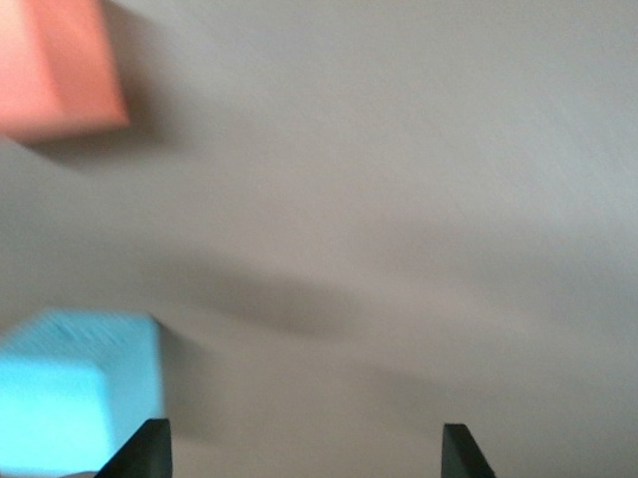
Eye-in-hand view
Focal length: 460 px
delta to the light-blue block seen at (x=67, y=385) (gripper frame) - left by 11.1 cm; up by 0.7 cm; forward by 4.2 cm
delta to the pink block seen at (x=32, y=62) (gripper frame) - left by 10.2 cm; up by 13.9 cm; forward by 1.7 cm
